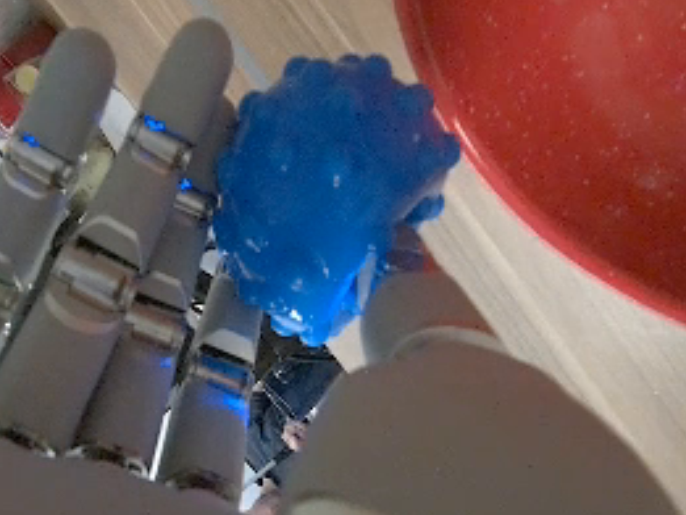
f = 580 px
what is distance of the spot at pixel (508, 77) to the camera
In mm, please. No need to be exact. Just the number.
187
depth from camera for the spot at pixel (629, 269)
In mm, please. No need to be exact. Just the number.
184
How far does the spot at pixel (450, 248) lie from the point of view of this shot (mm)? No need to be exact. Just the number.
342
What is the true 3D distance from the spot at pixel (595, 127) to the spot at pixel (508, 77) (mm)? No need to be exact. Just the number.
30
